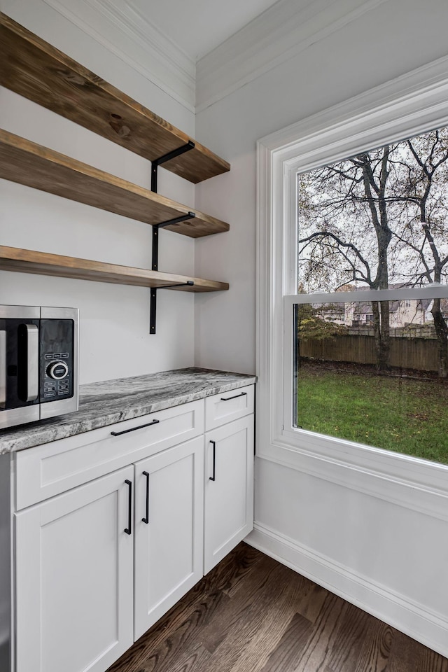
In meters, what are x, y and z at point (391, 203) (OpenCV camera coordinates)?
(0.74, -0.58, 1.44)

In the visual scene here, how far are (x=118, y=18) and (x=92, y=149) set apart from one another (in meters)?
0.68

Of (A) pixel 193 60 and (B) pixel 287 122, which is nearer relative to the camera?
(B) pixel 287 122

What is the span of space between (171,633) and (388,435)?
1195 mm

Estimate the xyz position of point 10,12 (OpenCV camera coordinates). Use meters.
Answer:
(-0.83, -1.26, 1.27)

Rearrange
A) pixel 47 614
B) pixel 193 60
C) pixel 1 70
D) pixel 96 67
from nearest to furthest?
pixel 47 614 < pixel 1 70 < pixel 96 67 < pixel 193 60

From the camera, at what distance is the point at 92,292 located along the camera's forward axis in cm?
155

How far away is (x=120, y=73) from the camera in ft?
5.38

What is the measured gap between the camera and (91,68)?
152 centimetres

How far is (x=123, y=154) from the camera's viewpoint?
5.41 ft

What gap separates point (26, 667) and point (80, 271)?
1.21 m

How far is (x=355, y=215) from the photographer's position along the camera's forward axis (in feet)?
5.04

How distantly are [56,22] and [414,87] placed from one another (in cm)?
151

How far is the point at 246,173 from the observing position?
1817 mm

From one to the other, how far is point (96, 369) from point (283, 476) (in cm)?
109

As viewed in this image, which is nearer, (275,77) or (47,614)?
(47,614)

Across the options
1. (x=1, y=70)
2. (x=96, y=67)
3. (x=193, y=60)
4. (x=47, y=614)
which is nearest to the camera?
(x=47, y=614)

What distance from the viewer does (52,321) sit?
3.15ft

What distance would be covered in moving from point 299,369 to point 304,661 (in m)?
1.14

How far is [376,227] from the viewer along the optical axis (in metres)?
1.48

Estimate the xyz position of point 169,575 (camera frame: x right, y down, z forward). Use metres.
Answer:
(-0.22, 0.95, 1.30)

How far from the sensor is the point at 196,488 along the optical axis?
141cm

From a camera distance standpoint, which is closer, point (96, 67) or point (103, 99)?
point (103, 99)
